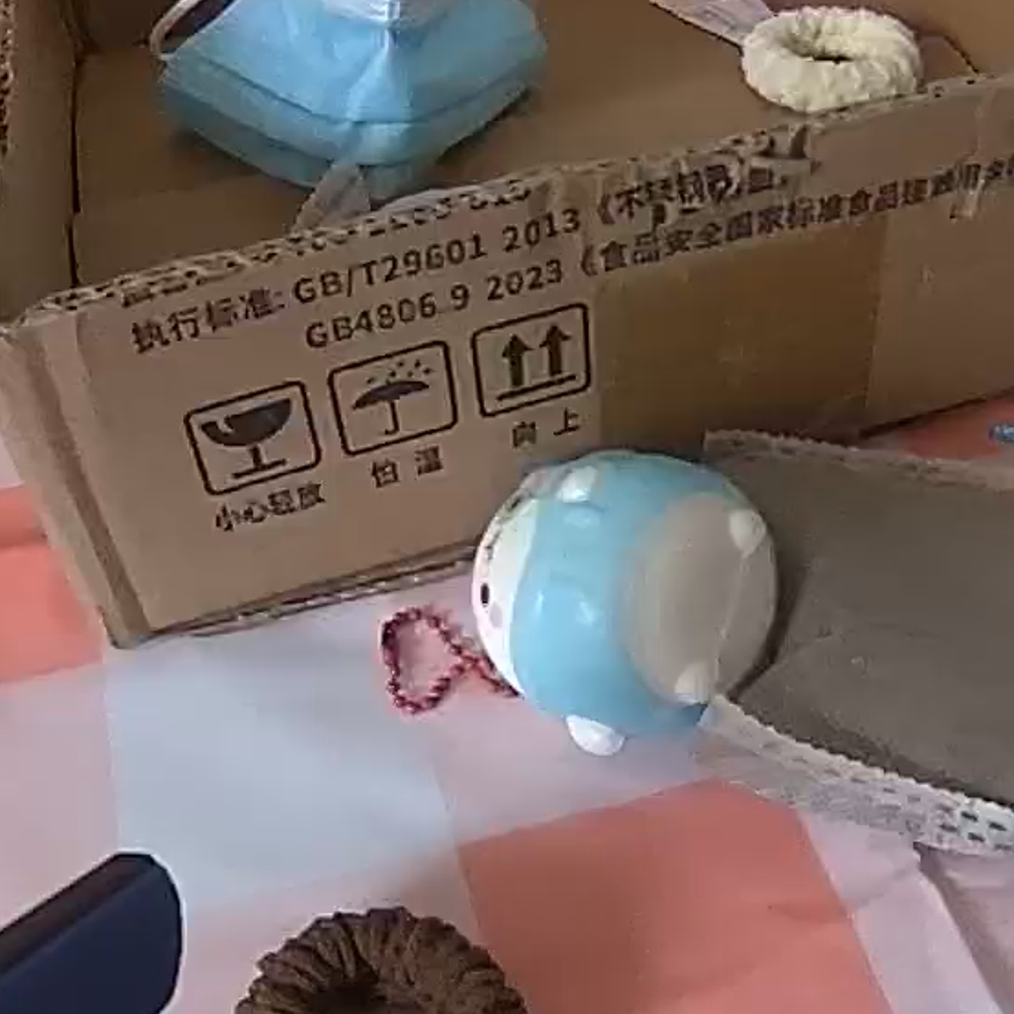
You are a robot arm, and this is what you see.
[request] In image coordinates where y increases downward, which object has the bigger y value: the brown knitted scrunchie at pixel <395, 958> or the blue face mask?
[reply] the brown knitted scrunchie
[request] Which statement about distance from the camera is false: the blue-and-white plush toy is nearer or the cream scrunchie at pixel <813, 63> is nearer?
[reply] the cream scrunchie is nearer
[request] Turn the image a quarter turn counterclockwise. Which of the blue-and-white plush toy or the brown knitted scrunchie at pixel <395, 958> would then be further right?
[reply] the brown knitted scrunchie
[request] If we keep only the pixel columns to the right of the blue-and-white plush toy's center, is the blue face mask's center kept?
[reply] no
[request] With the origin at the blue face mask and x increasing to the right in the image, is the blue-and-white plush toy's x coordinate negative or positive?
[reply] positive
[request] With the camera looking straight north, which compass direction, west or east, leads from the cream scrunchie at pixel <813, 63> toward the brown knitted scrunchie at pixel <395, 958>?
[reply] west
